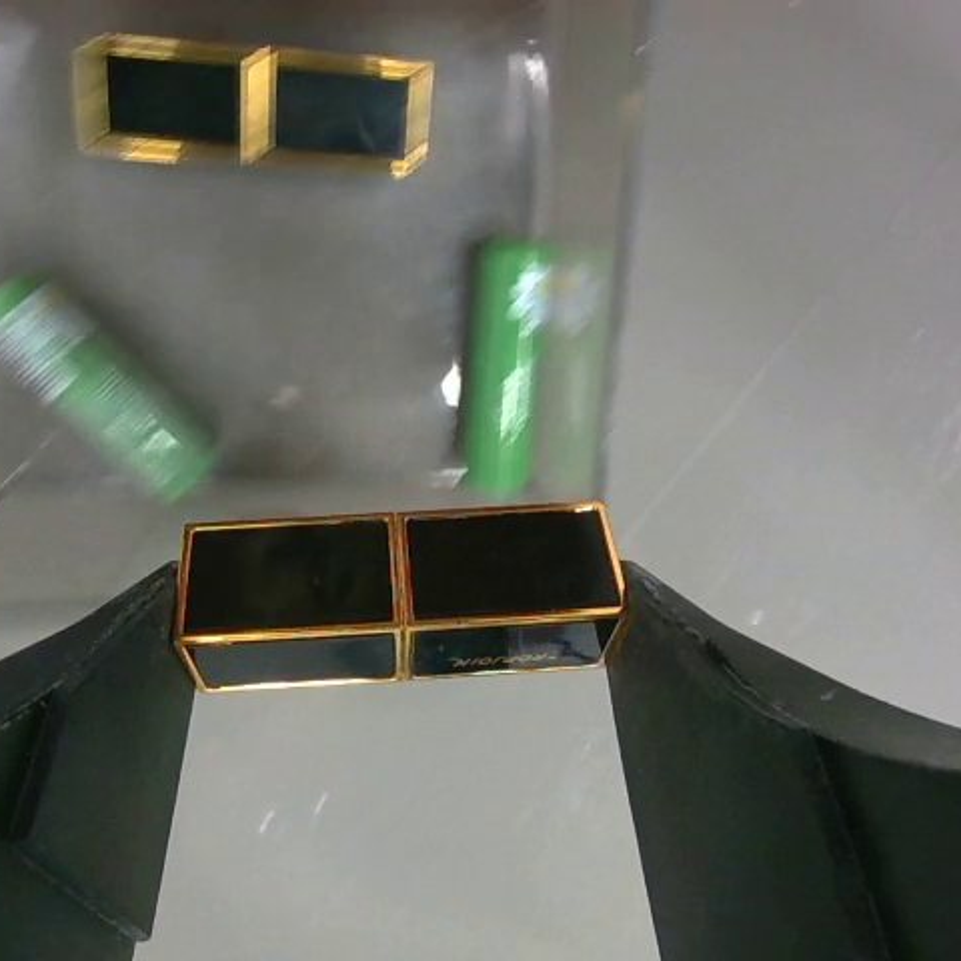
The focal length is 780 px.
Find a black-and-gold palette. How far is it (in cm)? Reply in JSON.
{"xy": [369, 599], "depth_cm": 13.1}
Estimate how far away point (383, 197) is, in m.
0.211
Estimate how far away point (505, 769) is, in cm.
28.4
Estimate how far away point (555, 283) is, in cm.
22.5
